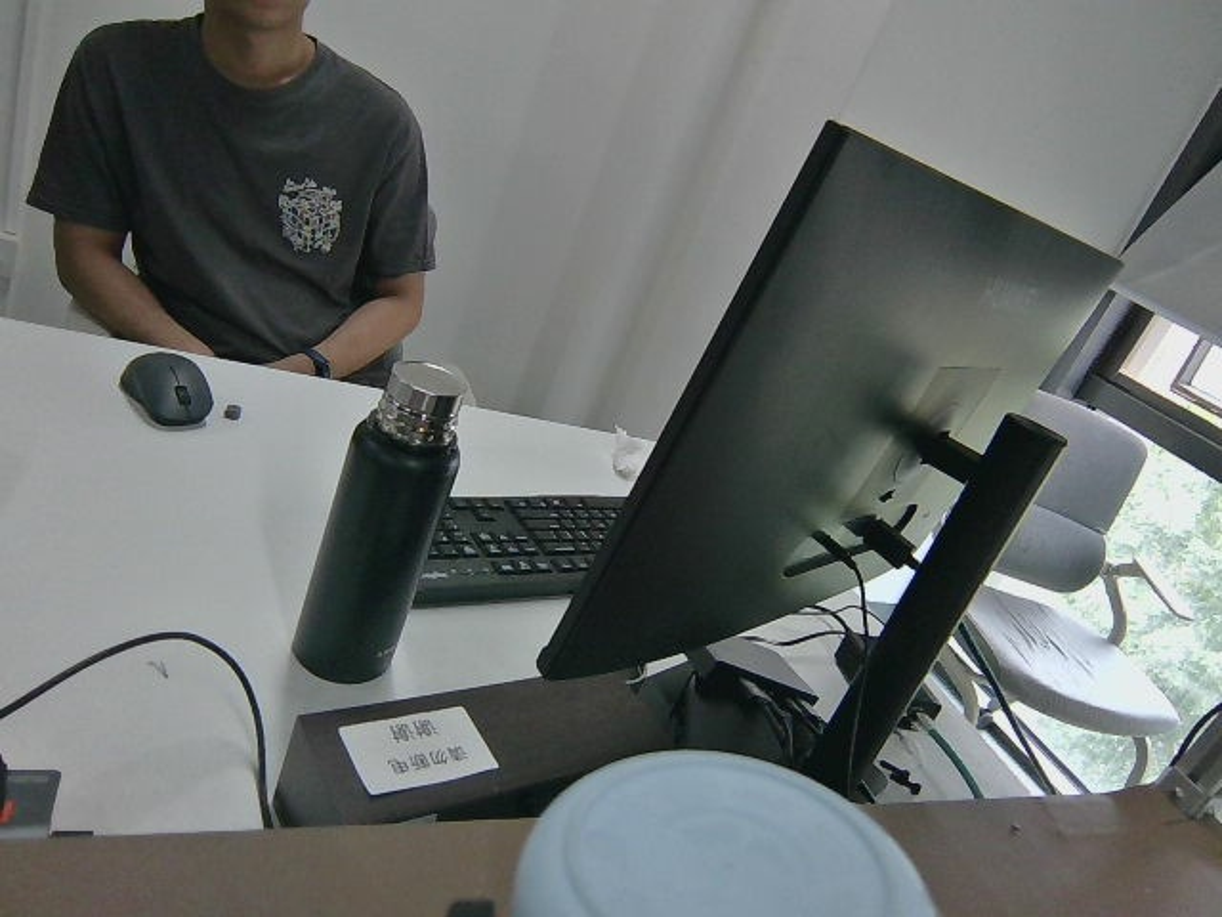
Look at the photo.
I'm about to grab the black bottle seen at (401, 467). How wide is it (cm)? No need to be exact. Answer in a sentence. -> It measures about 7 centimetres.
